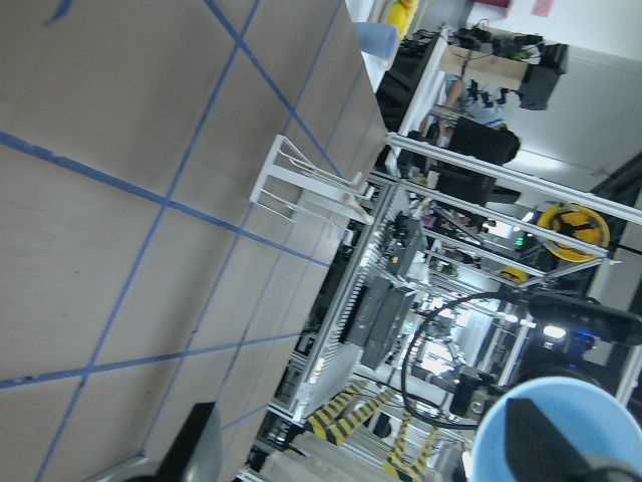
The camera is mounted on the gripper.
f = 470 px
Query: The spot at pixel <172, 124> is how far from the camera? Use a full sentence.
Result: Measured from the camera, the spot at pixel <172, 124> is 22.5 in away.
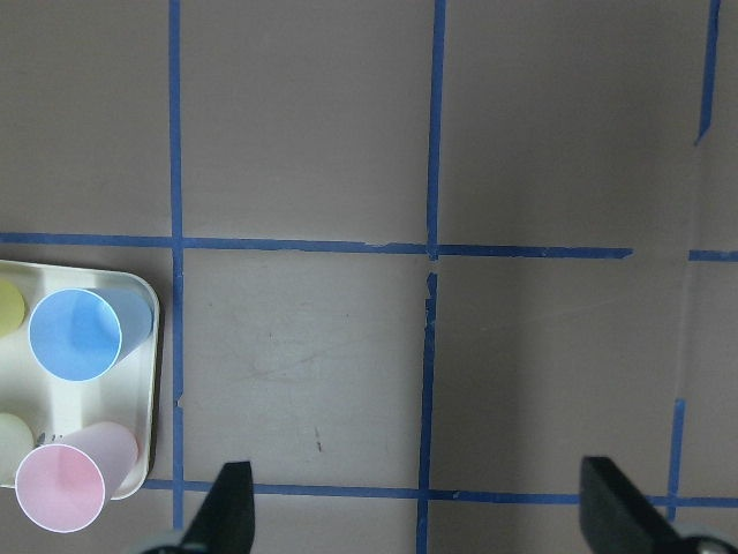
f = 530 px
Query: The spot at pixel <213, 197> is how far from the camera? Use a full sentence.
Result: Measured from the camera, the spot at pixel <213, 197> is 19.6 in away.
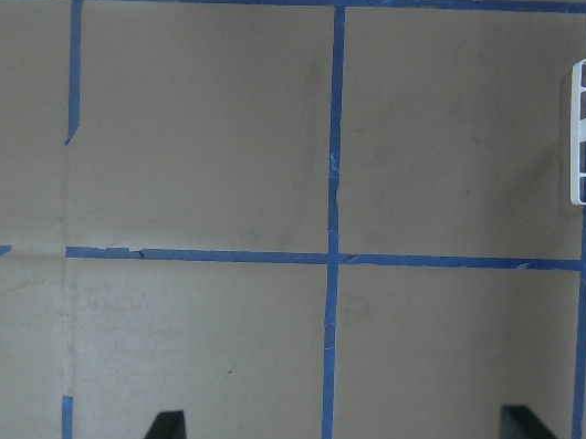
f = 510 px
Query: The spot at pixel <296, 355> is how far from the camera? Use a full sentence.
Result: Measured from the camera, the spot at pixel <296, 355> is 18.9 in away.
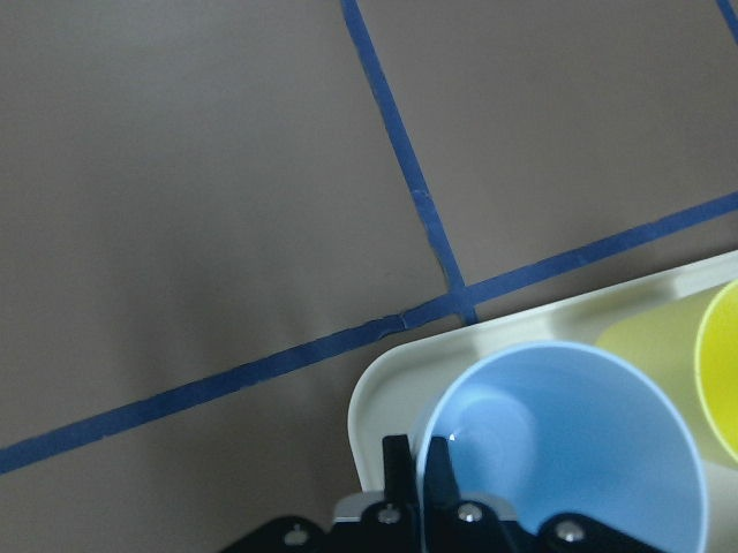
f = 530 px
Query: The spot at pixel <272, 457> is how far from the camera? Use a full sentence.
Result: Measured from the camera, the spot at pixel <272, 457> is 9.1 in away.
